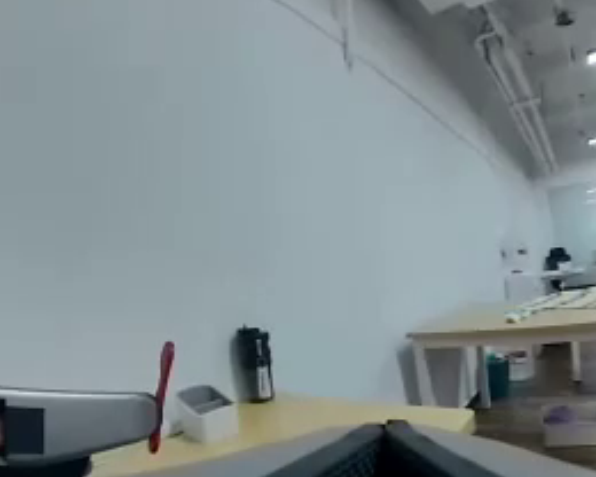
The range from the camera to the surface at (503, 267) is 2.9 metres.
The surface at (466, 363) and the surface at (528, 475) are 2.3 metres apart.
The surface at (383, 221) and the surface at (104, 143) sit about 1.1 metres from each other.
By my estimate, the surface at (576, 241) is 4.3 metres from the camera.
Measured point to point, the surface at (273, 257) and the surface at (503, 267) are 2.7 metres apart.
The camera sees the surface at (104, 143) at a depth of 0.8 metres.
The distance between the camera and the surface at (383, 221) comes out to 1.5 metres.
